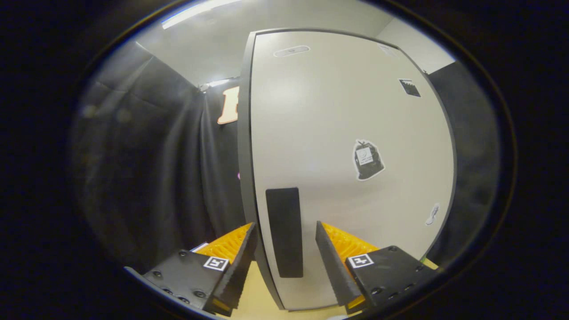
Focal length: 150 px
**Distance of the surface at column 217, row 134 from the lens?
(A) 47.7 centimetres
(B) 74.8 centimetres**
B

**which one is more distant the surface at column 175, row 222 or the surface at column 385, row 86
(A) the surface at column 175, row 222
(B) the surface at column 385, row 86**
A

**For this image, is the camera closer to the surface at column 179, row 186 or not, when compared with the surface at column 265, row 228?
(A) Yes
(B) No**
B

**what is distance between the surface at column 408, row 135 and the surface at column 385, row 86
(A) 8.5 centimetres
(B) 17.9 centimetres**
A

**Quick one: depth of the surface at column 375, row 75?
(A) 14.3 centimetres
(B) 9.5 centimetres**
A

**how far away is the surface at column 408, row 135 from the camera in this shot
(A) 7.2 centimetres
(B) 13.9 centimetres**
B

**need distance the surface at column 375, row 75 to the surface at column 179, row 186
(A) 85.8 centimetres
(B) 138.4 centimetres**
A

